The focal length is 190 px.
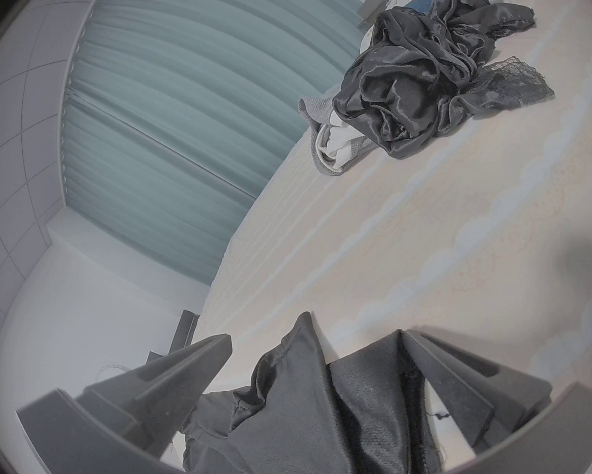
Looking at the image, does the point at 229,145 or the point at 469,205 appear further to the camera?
the point at 229,145

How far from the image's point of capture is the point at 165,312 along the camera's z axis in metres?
1.972

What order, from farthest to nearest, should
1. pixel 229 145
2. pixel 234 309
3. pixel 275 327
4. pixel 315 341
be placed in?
pixel 229 145 > pixel 234 309 > pixel 275 327 > pixel 315 341

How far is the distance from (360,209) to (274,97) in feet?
4.353

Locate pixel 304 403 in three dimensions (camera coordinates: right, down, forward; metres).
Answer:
(0.004, 0.124, 0.110)

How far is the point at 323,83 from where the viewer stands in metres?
1.042

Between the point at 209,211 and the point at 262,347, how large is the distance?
67.06 inches

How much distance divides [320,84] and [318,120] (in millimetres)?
1167

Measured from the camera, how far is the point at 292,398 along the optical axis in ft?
0.405

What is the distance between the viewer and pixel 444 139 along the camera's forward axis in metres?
0.125

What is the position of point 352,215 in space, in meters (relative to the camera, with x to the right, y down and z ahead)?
(0.062, -0.023, 0.198)

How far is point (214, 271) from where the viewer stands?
226.8cm

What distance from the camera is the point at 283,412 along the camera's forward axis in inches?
4.73

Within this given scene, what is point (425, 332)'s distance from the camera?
0.265 ft

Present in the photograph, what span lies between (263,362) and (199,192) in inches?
67.18

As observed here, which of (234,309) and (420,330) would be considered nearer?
(420,330)

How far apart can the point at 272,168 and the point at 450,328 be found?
4.994 ft

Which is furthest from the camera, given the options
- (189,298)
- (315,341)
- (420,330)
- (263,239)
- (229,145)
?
(189,298)

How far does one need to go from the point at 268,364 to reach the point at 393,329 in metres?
0.143

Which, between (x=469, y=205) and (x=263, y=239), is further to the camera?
(x=263, y=239)

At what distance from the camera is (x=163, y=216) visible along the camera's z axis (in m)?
1.724

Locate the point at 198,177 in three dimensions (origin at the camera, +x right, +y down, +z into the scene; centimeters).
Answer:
(-84.2, -50.9, 147.8)

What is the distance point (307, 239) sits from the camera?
26.8 centimetres
